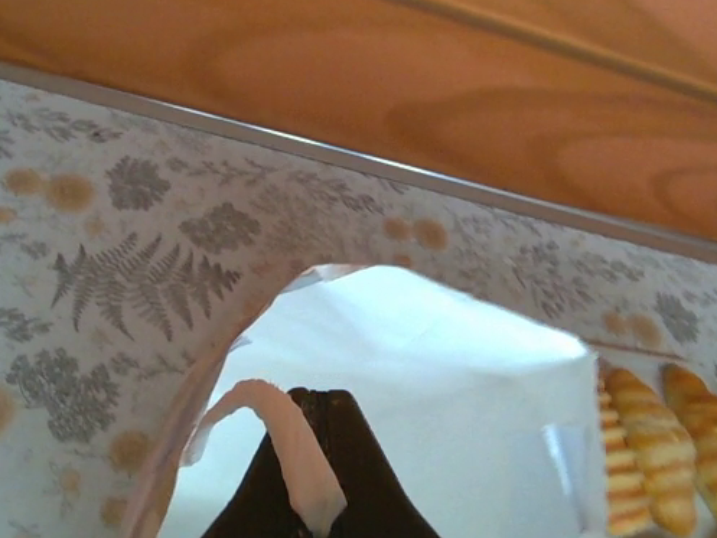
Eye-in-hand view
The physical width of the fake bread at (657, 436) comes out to 5.0 centimeters.
